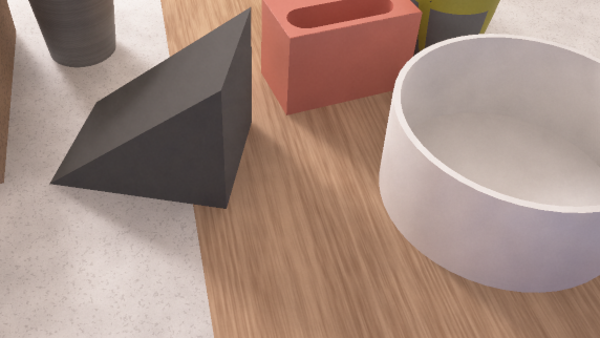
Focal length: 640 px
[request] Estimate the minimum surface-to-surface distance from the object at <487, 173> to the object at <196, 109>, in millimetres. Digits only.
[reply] 94
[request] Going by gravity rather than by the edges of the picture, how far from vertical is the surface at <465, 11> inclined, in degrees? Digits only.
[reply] 6
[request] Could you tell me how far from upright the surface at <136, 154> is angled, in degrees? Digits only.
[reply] 0
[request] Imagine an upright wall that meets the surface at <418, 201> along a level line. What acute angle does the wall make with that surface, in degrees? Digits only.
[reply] 1
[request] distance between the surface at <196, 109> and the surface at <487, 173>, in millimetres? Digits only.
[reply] 204
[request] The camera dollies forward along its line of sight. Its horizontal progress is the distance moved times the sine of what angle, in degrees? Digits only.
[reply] 45
